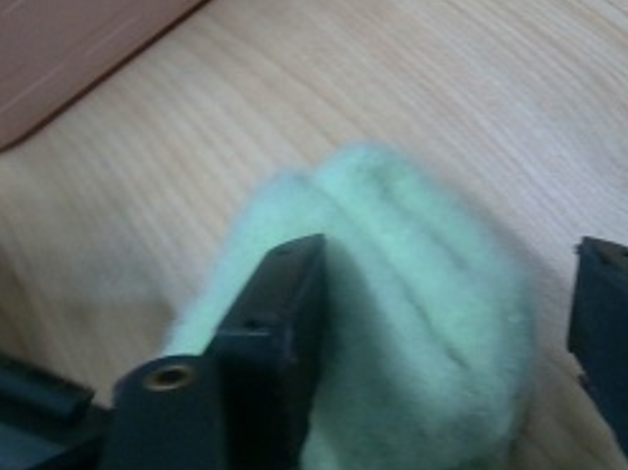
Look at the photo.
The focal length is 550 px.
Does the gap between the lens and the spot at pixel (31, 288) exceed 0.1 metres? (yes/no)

Yes

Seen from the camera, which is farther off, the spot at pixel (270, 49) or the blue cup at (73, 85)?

Not in the image

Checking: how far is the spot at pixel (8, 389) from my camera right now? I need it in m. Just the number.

0.099

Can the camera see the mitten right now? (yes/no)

Yes

